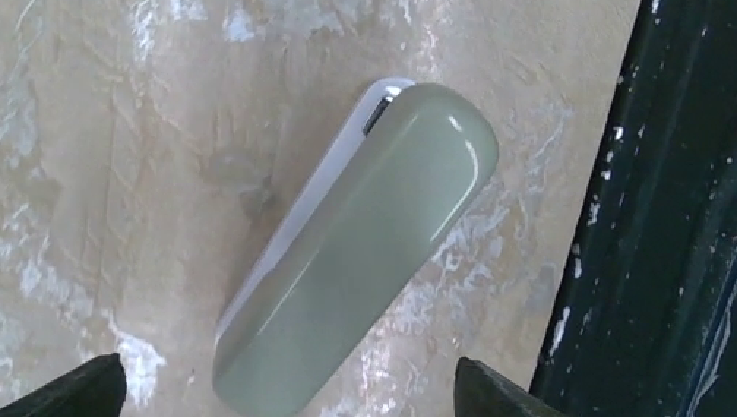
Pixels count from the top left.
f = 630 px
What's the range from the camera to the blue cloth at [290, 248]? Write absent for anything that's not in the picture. absent
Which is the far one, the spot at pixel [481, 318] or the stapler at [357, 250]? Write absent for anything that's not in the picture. The more distant is the spot at pixel [481, 318].
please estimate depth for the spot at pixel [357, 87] It's about 197 mm away.
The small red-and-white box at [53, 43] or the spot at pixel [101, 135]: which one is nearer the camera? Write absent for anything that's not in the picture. absent
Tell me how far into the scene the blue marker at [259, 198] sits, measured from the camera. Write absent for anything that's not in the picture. absent
